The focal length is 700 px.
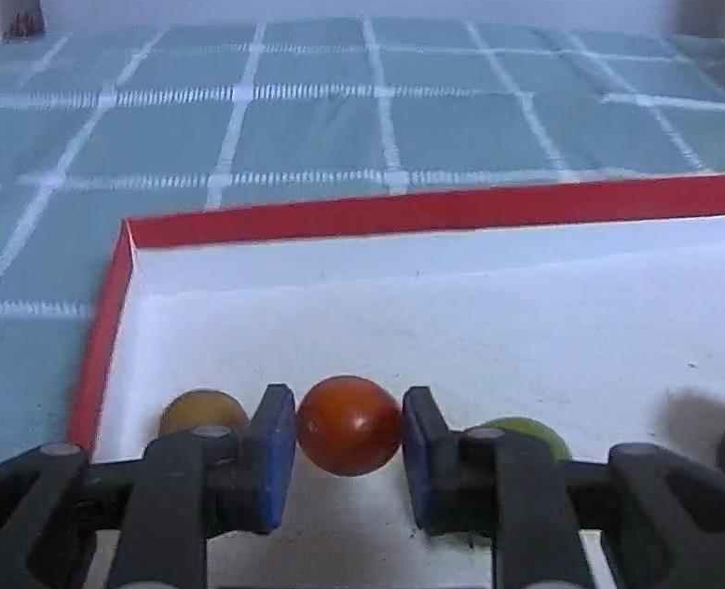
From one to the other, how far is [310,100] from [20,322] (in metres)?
0.238

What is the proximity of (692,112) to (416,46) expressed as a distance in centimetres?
21.5

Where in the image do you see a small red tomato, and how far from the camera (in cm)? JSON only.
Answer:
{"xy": [350, 424], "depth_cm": 14.4}

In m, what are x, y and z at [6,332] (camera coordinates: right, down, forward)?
(-0.135, 0.017, 0.241)

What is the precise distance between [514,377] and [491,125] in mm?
211

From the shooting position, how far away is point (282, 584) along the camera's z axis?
0.549 feet

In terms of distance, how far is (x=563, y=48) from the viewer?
518 mm

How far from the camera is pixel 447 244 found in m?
0.265

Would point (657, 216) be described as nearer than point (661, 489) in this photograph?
No

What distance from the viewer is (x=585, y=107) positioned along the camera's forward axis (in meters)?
0.419

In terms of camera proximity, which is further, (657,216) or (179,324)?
(657,216)

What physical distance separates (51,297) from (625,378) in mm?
218

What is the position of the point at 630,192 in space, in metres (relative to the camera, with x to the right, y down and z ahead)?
(0.111, -0.041, 0.271)

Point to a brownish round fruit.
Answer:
(201, 410)

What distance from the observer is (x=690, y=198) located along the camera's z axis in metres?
0.276

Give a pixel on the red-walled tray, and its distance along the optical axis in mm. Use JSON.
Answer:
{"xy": [465, 200], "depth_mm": 261}

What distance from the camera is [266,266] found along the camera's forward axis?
258 millimetres

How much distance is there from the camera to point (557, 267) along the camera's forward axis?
274 millimetres

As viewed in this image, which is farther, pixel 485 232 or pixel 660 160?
pixel 660 160

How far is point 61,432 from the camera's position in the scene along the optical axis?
0.206 metres
